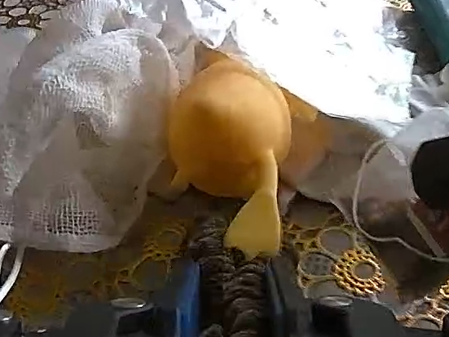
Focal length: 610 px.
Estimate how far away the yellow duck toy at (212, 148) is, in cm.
19.8
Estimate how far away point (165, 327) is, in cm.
10.2
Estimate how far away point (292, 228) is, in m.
0.211
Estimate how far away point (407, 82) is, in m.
0.258
